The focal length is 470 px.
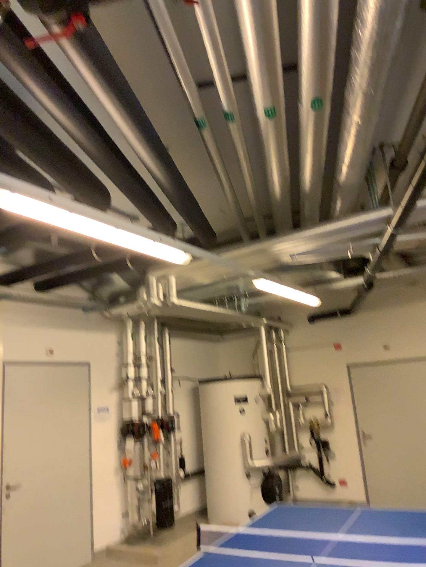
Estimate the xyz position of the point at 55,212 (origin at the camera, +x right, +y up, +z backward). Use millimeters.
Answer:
(-834, 346, -2518)

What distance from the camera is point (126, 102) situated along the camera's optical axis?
2008mm

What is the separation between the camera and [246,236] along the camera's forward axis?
15.1 ft

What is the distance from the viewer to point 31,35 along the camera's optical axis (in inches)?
72.5

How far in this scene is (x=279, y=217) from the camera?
4441 mm

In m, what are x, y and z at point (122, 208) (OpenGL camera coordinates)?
(-0.58, 0.45, -3.05)

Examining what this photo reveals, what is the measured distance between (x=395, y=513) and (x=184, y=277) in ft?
9.39

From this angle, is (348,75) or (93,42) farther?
(348,75)

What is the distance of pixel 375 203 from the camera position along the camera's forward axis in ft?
12.8

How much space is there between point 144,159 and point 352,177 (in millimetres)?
1697

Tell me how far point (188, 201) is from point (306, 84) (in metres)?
1.18

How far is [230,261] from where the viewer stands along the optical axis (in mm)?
4832

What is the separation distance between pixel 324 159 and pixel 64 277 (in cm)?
288

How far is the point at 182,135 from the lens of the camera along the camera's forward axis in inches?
138

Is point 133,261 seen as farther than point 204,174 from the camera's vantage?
Yes

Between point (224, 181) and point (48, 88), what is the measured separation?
6.42 ft

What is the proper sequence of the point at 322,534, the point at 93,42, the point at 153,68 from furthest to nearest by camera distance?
1. the point at 322,534
2. the point at 153,68
3. the point at 93,42

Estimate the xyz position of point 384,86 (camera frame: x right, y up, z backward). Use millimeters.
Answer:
(1123, 1251, -3088)

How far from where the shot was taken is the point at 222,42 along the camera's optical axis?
8.14ft

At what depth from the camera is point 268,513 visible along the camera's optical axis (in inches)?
150

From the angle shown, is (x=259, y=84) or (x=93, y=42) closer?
(x=93, y=42)

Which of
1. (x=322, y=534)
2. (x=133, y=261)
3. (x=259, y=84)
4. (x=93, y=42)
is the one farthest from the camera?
(x=133, y=261)

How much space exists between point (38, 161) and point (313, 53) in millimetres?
1532
